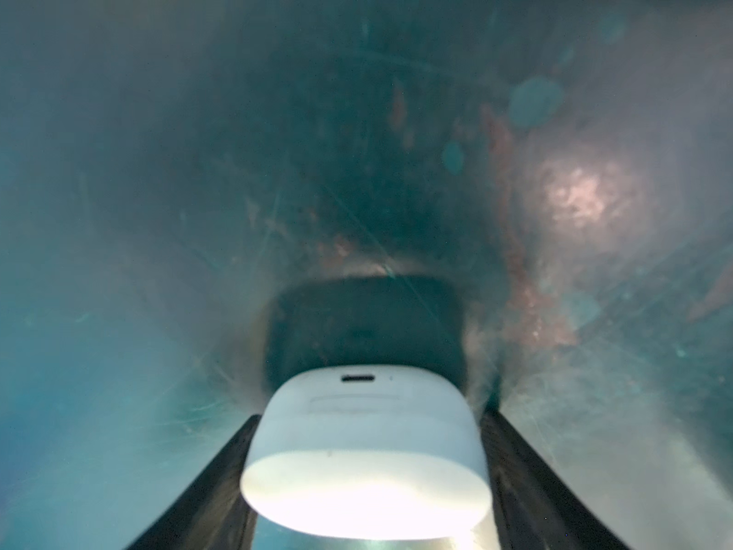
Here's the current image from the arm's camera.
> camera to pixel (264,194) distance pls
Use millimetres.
62
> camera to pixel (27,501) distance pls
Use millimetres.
156
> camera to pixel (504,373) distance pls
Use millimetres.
84
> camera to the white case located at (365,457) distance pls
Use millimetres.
65
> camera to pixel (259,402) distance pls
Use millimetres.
99
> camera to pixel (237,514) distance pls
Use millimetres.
79
